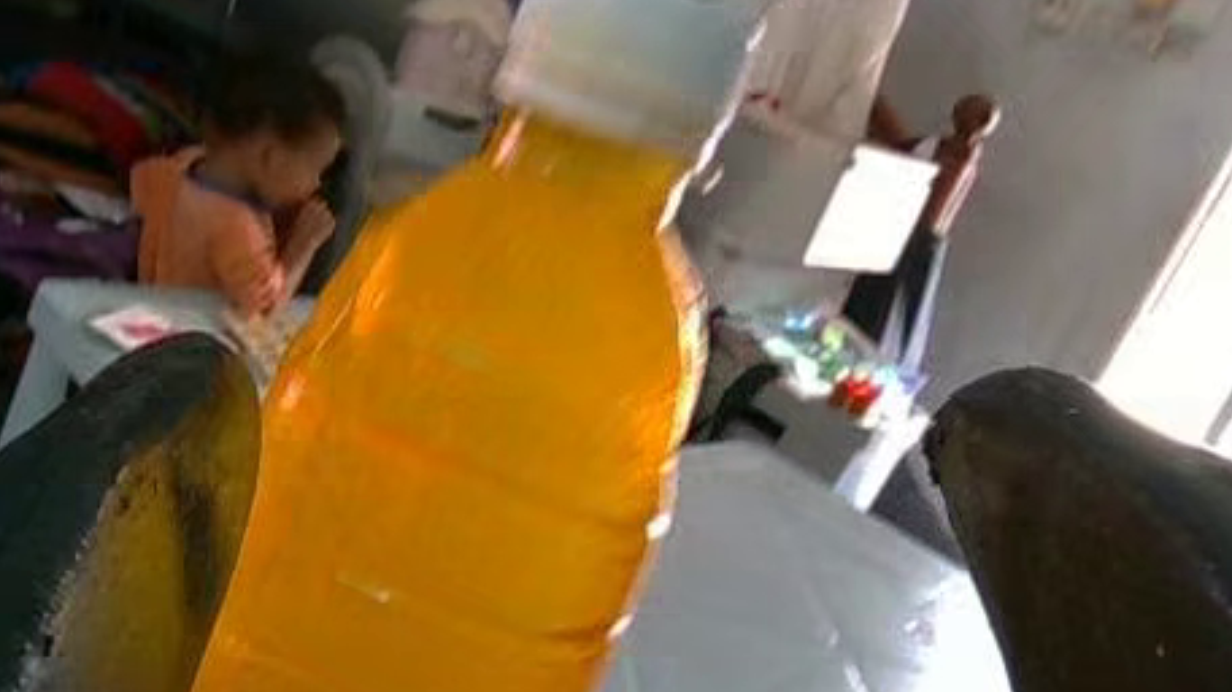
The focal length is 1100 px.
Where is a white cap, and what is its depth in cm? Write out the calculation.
Location: (625, 50)
Endpoints: (520, 12), (741, 84)
Size in the image = √((741 − 520)² + (84 − 12)²) = 232 px
Real size ≈ 2.4 cm
Distance = focal length × real size ÷ size in the image = 1100 × 2.4 ÷ 232 = 11.4 cm
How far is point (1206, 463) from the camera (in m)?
0.075
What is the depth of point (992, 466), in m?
0.091
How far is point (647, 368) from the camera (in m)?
0.117
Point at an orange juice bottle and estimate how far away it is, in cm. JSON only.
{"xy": [482, 401], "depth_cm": 11.4}
